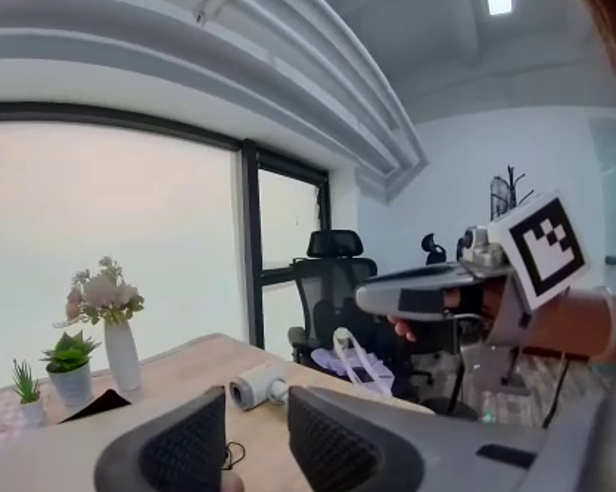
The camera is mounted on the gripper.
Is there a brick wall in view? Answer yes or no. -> No.
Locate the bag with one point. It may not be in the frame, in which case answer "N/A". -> x=93, y=407
